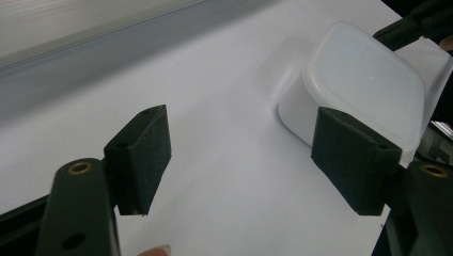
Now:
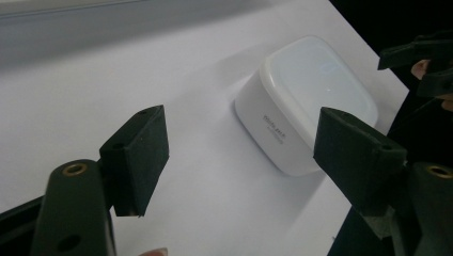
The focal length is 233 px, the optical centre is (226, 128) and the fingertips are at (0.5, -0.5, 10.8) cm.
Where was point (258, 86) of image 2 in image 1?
[301, 90]
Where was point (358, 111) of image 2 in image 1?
[402, 94]
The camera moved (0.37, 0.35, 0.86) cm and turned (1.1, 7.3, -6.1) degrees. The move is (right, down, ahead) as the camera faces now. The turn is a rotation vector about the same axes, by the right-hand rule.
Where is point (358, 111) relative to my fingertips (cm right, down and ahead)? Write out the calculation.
Match in image 1: (402, 94)
Lens distortion: small
Without the rotation = (402, 94) rotated by (-1.1, -7.3, 6.1) degrees = (361, 117)
Parallax in y = 117 - 111 = 6 px, too small to triangulate
Depth by eye ~ 22.0 cm
Right of the camera = (x - centre x) * depth / focal length = (358 - 226) * 22.0 / 233 = 12.5 cm
Down from the camera = (y - centre y) * depth / focal length = (111 - 128) * 22.0 / 233 = -1.6 cm
Offset = (right, down, depth) - fingertips = (12.5, -1.6, 22.0) - (0.5, -0.5, 10.8) = (12.0, -1.1, 11.2) cm
Between the fingers? no
